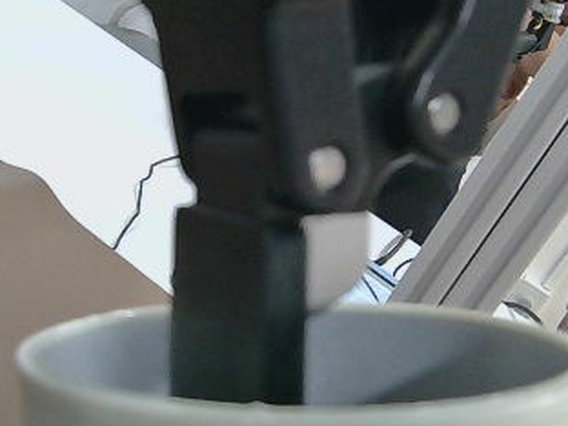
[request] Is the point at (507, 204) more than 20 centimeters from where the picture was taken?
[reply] yes
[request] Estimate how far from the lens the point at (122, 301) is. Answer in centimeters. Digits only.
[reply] 66.9
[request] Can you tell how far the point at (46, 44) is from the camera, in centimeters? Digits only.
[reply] 132.7
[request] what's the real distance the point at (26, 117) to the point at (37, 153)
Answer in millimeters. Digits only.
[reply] 91
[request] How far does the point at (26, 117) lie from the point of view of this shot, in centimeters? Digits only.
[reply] 108.4
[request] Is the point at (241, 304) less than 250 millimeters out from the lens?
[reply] yes
